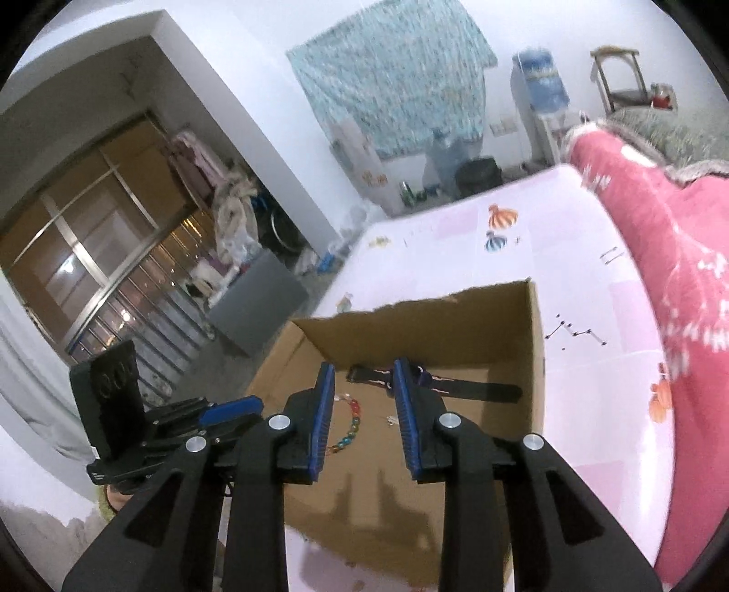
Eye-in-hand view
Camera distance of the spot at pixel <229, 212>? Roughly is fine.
184cm
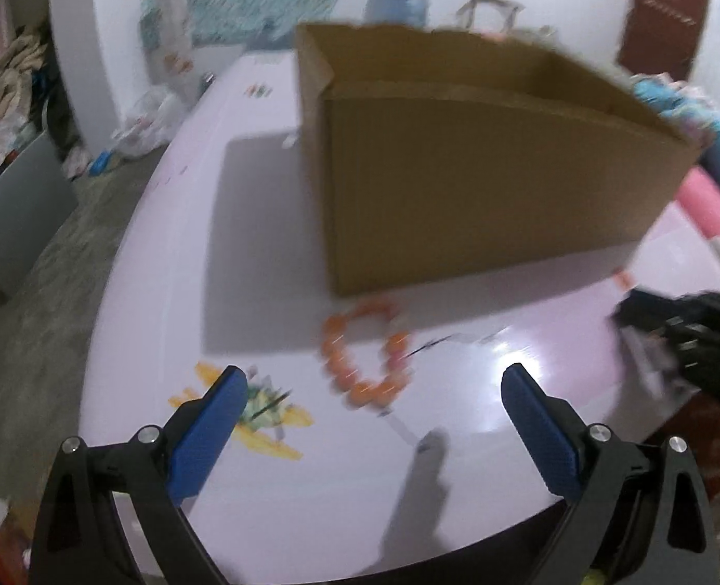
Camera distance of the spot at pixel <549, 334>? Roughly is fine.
16cm
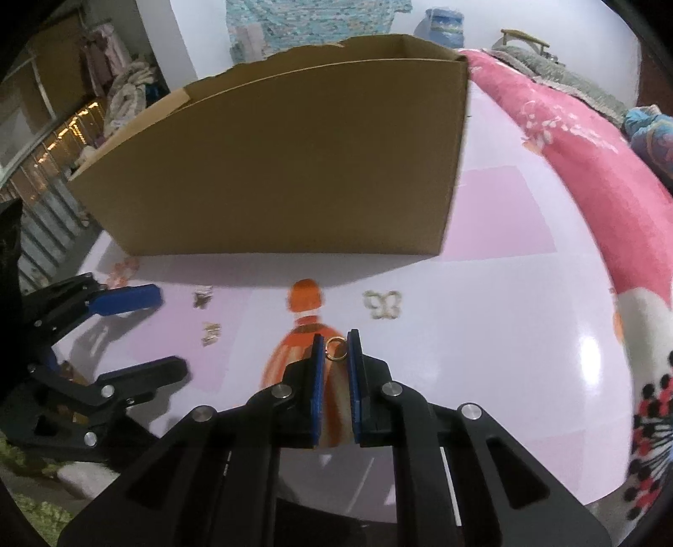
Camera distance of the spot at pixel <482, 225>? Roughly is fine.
15cm
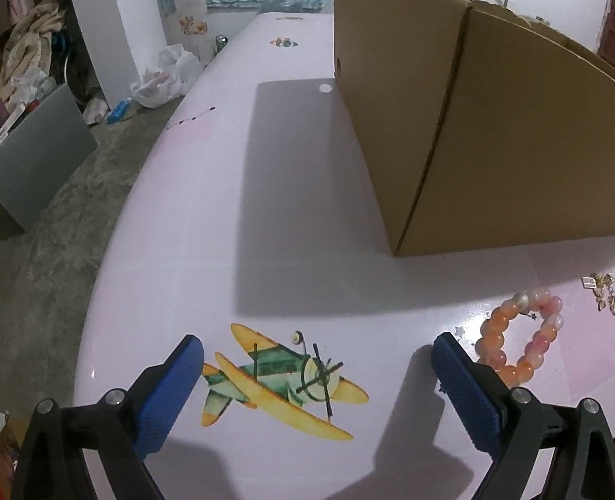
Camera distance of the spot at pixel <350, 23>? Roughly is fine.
14cm
